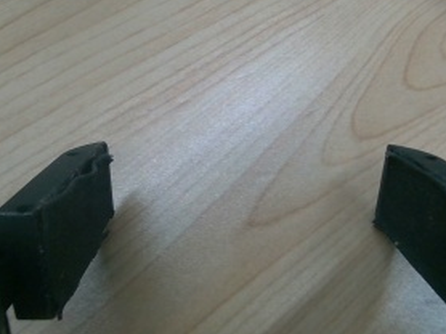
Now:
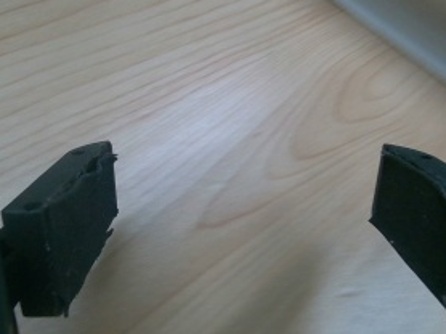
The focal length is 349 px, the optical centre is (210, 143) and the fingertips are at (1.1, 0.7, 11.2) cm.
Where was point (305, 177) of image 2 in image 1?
[371, 160]
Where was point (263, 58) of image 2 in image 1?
[313, 23]
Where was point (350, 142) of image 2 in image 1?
[426, 113]
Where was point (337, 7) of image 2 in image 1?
out of view
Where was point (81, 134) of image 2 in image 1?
[117, 128]
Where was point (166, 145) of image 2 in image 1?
[208, 133]
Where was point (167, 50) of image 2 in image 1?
[203, 27]
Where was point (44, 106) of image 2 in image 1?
[79, 103]
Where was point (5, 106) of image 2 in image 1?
[41, 107]
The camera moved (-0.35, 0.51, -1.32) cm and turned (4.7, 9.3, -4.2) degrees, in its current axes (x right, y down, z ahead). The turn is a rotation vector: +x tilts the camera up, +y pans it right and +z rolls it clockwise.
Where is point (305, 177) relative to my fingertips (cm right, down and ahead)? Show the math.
Match in image 1: (371, 160)
Lens distortion: small
Corrected for the turn = (371, 160) rotated by (-4.7, -9.3, 4.2) degrees = (305, 196)
Shift in y = 196 − 177 = 19 px
Pixels from centre = 196 − 143 = 53 px
Depth = (focal length × move down − pixels from centre × move ahead) ÷ shift = (349 × 0.51 − 53 × (-1.32)) ÷ 19 = (177.99 − (-69.96)) ÷ 19 = 247.95 ÷ 19 = 13.0 cm
Right of the camera = (x − centre x) × depth ÷ focal length = (305 − 210) × 13.0 ÷ 349 = 3.5 cm
Down from the camera = (y − centre y) × depth ÷ focal length = (177 − 143) × 13.0 ÷ 349 = 1.3 cm
Offset = (right, down, depth) − fingertips = (3.5, 1.3, 13.0) − (1.1, 0.7, 11.2) = (2.4, 0.6, 1.8) cm
Is that point where the fingertips would close? no
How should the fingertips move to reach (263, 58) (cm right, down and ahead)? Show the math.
Match in image 1: (313, 23)
Lens distortion: small
Corrected for the turn = (313, 23) rotated by (-4.7, -9.3, 4.2) degrees = (259, 63)
Shift in y = 63 − 58 = 5 px, too small to triangulate
Depth ≈ 15.9 cm
Right of the camera = (x − centre x) × depth ÷ focal length = (263 − 210) × 15.9 ÷ 349 = 2.4 cm
Down from the camera = (y − centre y) × depth ÷ focal length = (58 − 143) × 15.9 ÷ 349 = -3.9 cm
Offset = (right, down, depth) − fingertips = (2.4, -3.9, 15.9) − (1.1, 0.7, 11.2) = (1.3, -4.6, 4.7) cm
Is that point where the fingertips would close? no
